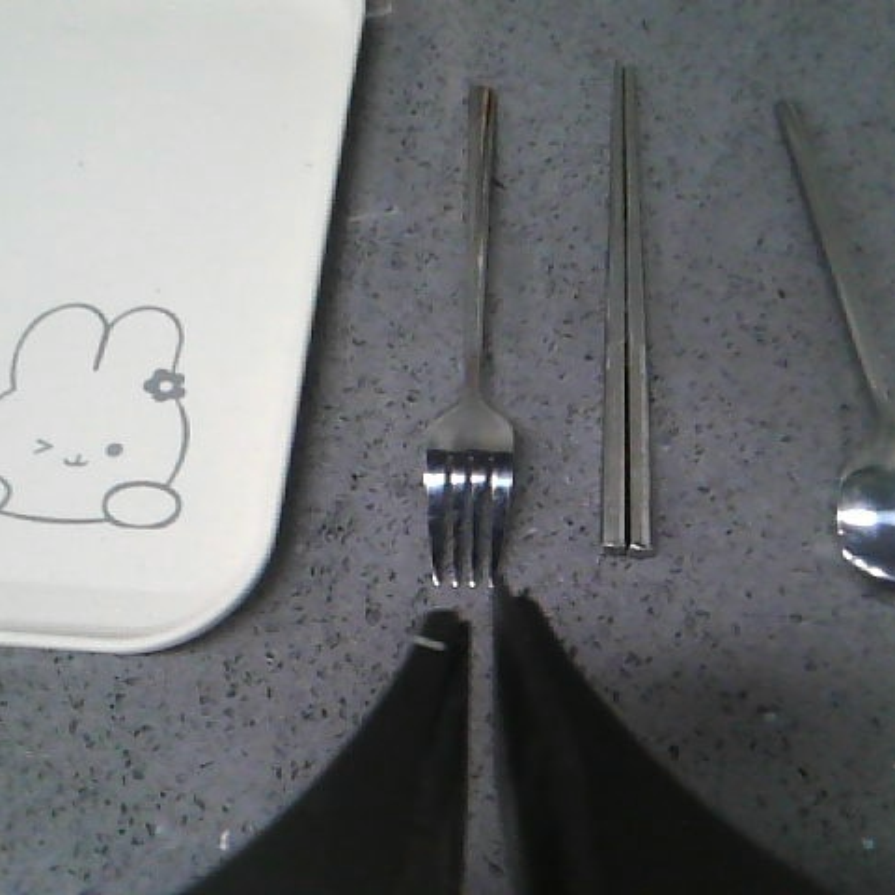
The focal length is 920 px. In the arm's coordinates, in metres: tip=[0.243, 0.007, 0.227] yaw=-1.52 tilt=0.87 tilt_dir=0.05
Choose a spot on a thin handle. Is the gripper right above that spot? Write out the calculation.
Thin handle: at (832, 234)
Where the gripper would land: (491, 802)
Error right in the image ≈ 0.114 m
Error up in the image ≈ 0.170 m
Image right, in the arm's axes = (cos(yaw), sin(yaw)) = (cos(-1.52), sin(-1.52)) = (0.051, -0.999)
Image up, in the arm's axes = (-sin(yaw), cos(yaw)) = (0.999, 0.051)
Move = error right * image right + error up * image up = 0.114 * (0.051, -0.999) + 0.170 * (0.999, 0.051) = (0.176, -0.105) m
Target = tip + move = (0.243, 0.007) + (0.176, -0.105) = (0.419, -0.098) m
Distance to move = sqrt(0.176^2 + (-0.105)^2) = 0.205 m
Lined up (within 0.02 m)? 0.205 >= 0.02, so no
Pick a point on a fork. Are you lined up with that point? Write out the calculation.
Fork: at (470, 439)
Where the gripper would land: (491, 802)
Error right in the image ≈ -0.003 m
Error up in the image ≈ 0.091 m
Image right, in the arm's axes = (cos(yaw), sin(yaw)) = (cos(-1.52), sin(-1.52)) = (0.051, -0.999)
Image up, in the arm's axes = (-sin(yaw), cos(yaw)) = (0.999, 0.051)
Move = error right * image right + error up * image up = -0.003 * (0.051, -0.999) + 0.091 * (0.999, 0.051) = (0.091, 0.008) m
Target = tip + move = (0.243, 0.007) + (0.091, 0.008) = (0.334, 0.015) m
Distance to move = sqrt(0.091^2 + 0.008^2) = 0.091 m
Lined up (within 0.02 m)? 0.091 >= 0.02, so no
